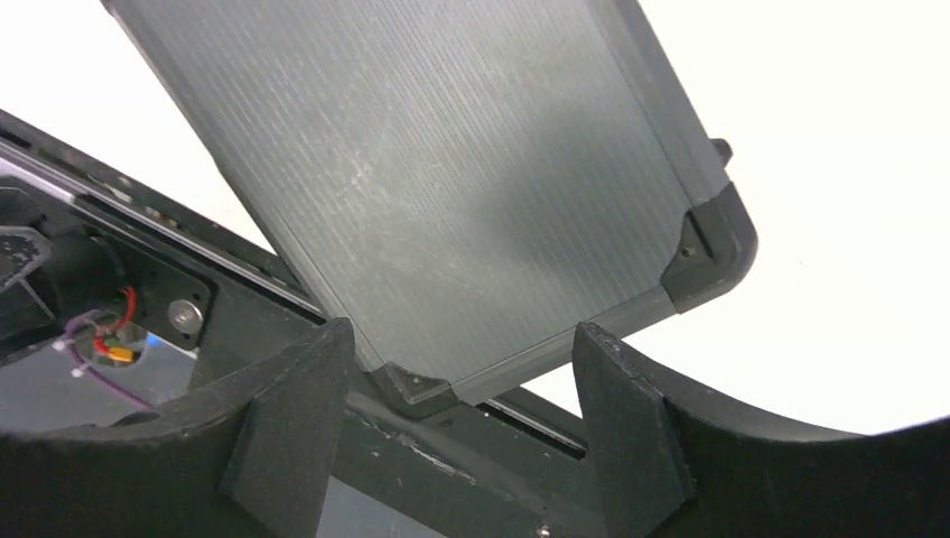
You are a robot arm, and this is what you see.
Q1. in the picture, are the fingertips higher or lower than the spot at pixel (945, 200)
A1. lower

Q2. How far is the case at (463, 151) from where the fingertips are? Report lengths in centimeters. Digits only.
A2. 10.2

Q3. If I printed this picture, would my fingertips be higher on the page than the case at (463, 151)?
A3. no

